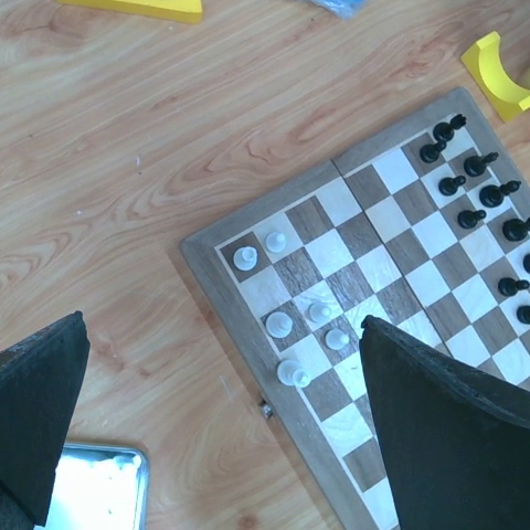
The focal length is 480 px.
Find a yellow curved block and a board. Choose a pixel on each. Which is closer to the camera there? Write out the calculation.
Yellow curved block: pixel (510, 98), depth: about 42.8 cm
Board: pixel (380, 258), depth: about 38.4 cm
Compare the depths: 38.4 < 42.8
Closer to the camera: board
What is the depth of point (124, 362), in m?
0.376
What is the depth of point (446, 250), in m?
0.391
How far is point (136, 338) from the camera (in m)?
0.379
